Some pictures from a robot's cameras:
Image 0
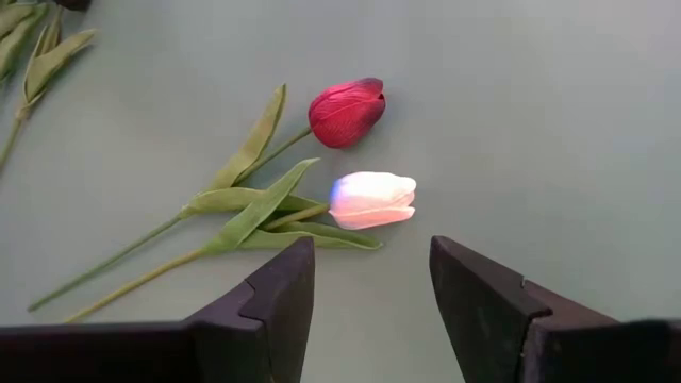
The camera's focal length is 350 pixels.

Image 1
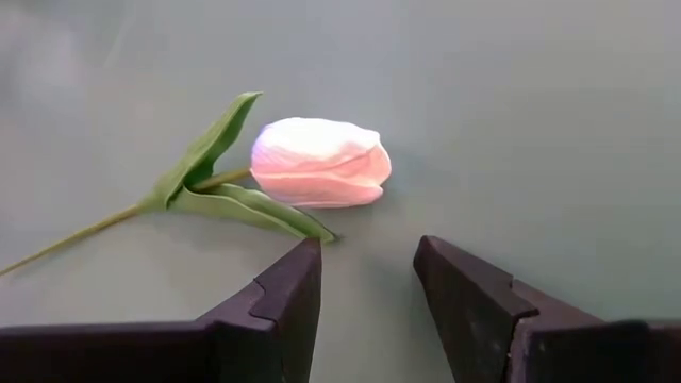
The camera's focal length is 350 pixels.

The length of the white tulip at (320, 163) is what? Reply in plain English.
4.1 cm.
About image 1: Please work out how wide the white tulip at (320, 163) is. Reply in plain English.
roughly 2.6 cm
